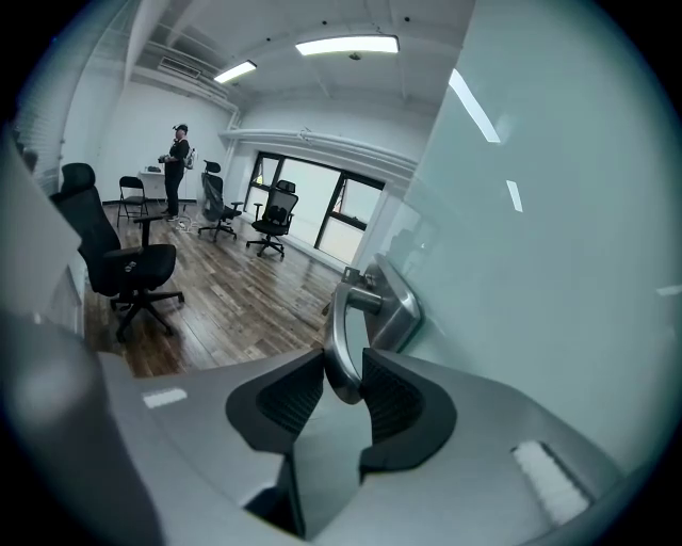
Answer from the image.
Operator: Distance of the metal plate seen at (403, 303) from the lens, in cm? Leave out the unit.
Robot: 12.9
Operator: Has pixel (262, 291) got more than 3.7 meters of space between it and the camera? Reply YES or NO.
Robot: NO.
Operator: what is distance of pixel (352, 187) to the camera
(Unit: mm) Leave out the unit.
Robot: 2597
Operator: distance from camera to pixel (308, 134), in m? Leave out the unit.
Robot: 1.954
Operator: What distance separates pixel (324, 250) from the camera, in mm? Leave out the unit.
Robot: 3028
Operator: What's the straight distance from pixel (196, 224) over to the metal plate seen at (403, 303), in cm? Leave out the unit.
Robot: 327.4
